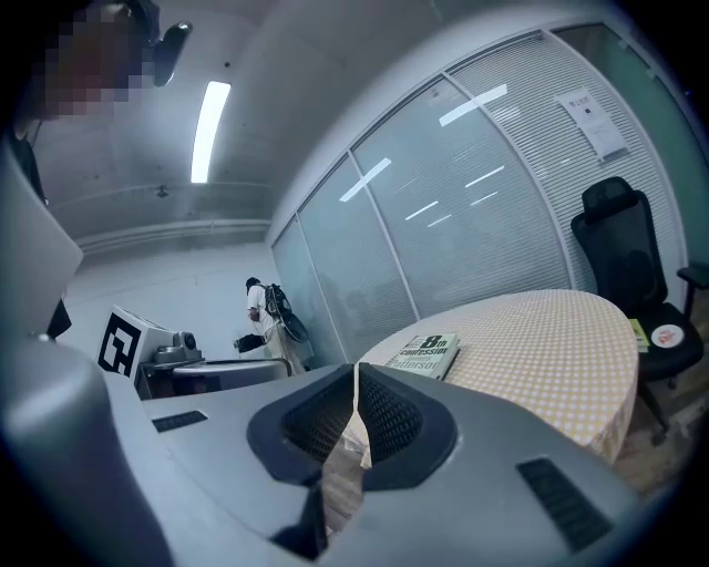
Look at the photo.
the point at (319, 313) to the person located at (263, 308) straight line	0.75 m.
the point at (448, 272) to the point at (360, 351) straight line	1.24 m.
the point at (312, 162) to the point at (234, 191) straight line	1.66 m.
the point at (240, 264) to the point at (397, 207) straight line	2.68 m.
